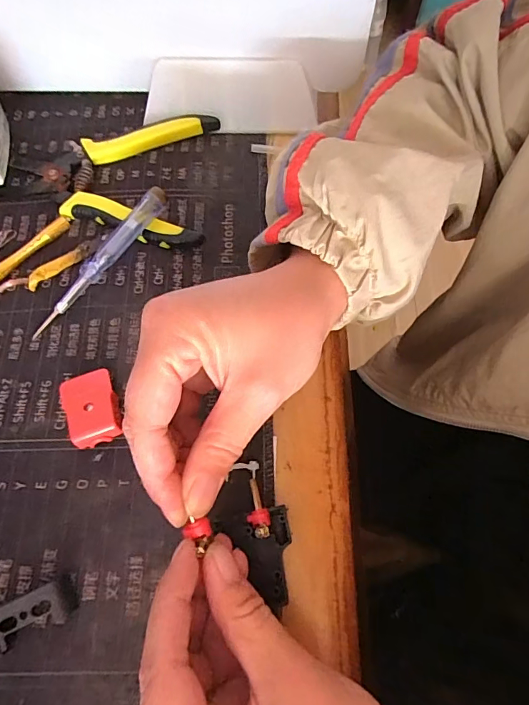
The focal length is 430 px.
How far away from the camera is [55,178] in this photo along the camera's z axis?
1.022 feet

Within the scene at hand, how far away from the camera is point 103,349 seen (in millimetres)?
271

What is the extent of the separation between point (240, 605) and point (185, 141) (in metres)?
0.311

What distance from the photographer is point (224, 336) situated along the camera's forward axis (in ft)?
0.585

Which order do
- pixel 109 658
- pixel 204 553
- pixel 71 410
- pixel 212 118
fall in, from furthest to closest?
pixel 212 118 → pixel 71 410 → pixel 109 658 → pixel 204 553

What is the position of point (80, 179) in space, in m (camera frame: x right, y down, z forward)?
(-0.135, -0.128, 0.316)

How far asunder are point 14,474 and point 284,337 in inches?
6.98

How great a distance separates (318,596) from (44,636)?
0.449ft

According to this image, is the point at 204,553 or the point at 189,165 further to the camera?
the point at 189,165

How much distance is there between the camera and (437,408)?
0.341 meters

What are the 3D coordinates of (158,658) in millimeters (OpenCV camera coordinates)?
(-36, 103, 149)

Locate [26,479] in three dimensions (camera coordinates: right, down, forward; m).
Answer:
(-0.133, 0.071, 0.246)

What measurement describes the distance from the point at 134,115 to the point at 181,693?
14.72 inches

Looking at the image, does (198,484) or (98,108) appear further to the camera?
(98,108)

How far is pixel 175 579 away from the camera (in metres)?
0.169

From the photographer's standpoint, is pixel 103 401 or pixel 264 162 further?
pixel 264 162

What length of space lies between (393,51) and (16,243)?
29.0 cm

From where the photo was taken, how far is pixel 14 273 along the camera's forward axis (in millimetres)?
296

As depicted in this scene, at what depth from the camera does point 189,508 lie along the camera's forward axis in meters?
0.182

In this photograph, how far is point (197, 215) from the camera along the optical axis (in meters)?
0.309

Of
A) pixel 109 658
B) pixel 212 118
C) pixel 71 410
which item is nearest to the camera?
pixel 109 658

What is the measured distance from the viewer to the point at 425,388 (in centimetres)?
36.2

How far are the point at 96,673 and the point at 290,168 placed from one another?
0.884 feet
